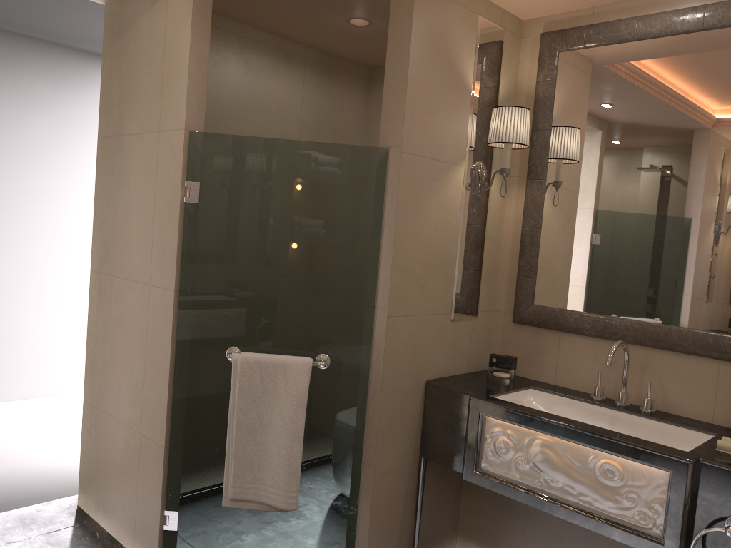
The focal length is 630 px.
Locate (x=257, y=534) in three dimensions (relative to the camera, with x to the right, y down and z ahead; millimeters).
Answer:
(-845, 2038, 4944)

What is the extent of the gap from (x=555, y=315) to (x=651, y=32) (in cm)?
121

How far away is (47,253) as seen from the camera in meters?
4.76

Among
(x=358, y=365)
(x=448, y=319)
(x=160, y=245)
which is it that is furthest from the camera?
(x=358, y=365)

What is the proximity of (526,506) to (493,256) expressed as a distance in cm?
111

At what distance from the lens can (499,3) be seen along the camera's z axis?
2760 mm

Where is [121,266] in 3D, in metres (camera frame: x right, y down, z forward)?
(-1.09, -0.03, 2.82)

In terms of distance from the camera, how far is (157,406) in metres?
2.58

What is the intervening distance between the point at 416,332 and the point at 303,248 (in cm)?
329

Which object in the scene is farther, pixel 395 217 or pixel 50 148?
pixel 50 148

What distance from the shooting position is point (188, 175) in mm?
5473

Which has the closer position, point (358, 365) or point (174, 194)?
point (174, 194)

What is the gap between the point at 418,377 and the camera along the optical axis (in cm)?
265

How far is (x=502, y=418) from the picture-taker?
237 cm

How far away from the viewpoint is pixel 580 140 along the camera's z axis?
107 inches

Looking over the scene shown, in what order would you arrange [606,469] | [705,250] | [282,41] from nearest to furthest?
[606,469] → [705,250] → [282,41]

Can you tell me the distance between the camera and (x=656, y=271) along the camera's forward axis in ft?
8.18

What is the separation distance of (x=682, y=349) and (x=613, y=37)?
1.29 m

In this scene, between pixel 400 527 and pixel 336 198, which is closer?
pixel 400 527

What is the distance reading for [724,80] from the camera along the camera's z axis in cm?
233

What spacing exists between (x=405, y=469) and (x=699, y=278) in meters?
1.38

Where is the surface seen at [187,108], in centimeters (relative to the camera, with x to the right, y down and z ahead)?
(-69, -64, 245)

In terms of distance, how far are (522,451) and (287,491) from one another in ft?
2.95
